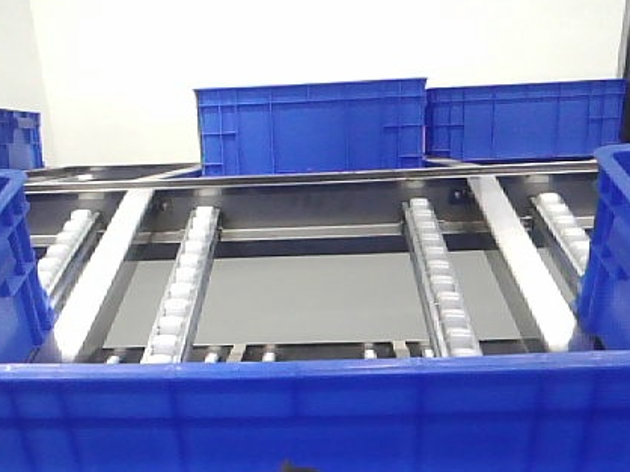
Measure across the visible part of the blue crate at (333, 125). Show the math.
Physical size ≈ 41.6 cm
Edge pixels: (201, 134), (422, 122)
Size in pixels = √((422 − 201)² + (134 − 122)²) = 221 px
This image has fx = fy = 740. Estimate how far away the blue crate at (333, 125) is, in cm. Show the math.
Distance from the camera = focal length × physical size ÷ size in pixels = 740 × 41.6 ÷ 221 = 139.3 cm
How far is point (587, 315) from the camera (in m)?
0.70
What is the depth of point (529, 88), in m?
1.69
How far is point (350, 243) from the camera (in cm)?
106.7
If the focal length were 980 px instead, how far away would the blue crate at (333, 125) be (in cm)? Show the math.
Distance from the camera = focal length × physical size ÷ size in pixels = 980 × 41.6 ÷ 221 = 184.5 cm
